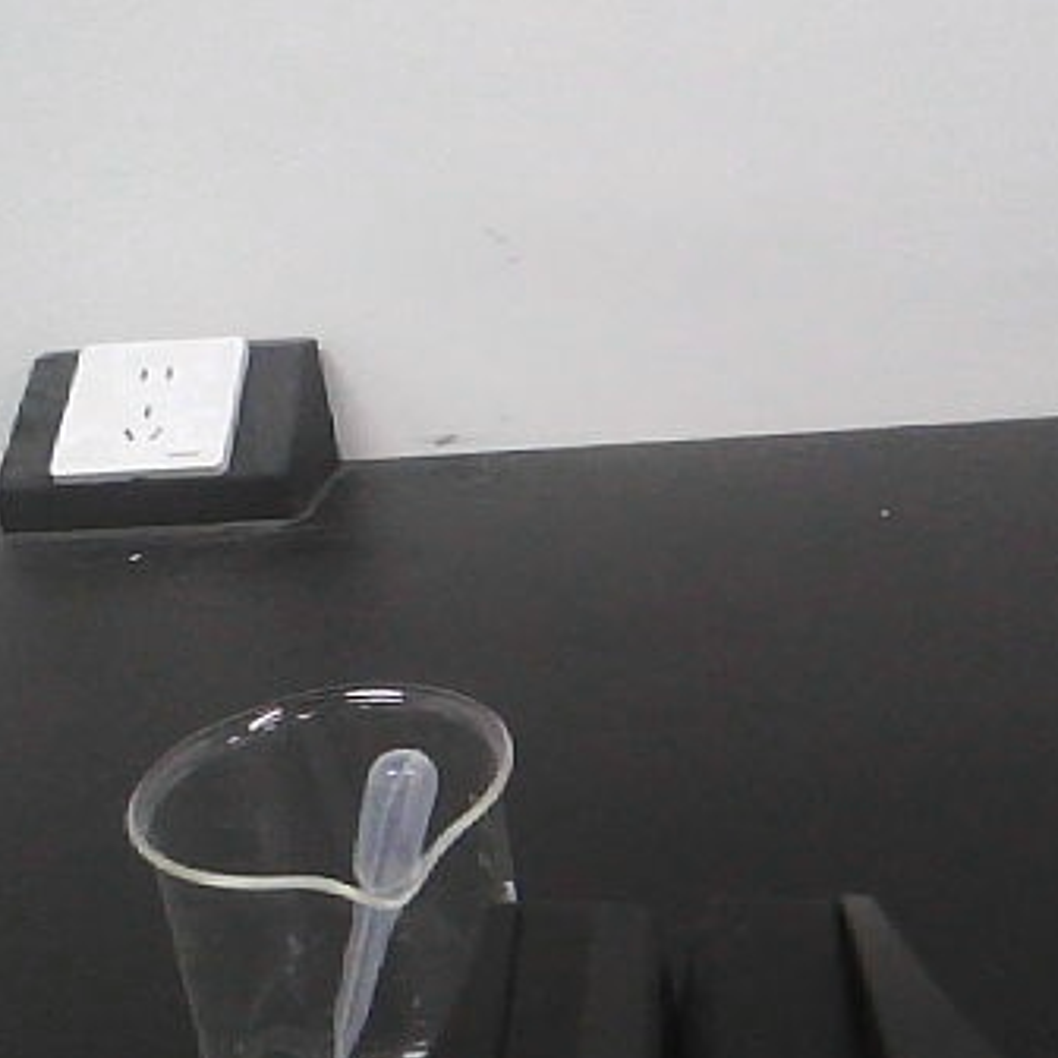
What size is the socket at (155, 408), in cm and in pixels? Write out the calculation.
True size ≈ 8.7 cm
Endpoints: (65, 412), (238, 405)
Apparent size = √((238 - 65)² + (412 - 405)²) = 173 px
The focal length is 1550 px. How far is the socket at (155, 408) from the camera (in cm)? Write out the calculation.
Depth = focal length × true size / apparent size = 1550 × 8.7 / 173 = 77.9 cm
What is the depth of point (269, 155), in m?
0.78
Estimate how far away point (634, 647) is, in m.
0.59
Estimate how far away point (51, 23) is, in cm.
75.4
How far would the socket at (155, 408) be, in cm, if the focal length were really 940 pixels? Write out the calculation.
Depth = focal length × true size / apparent size = 940 × 8.7 / 173 = 47.3 cm
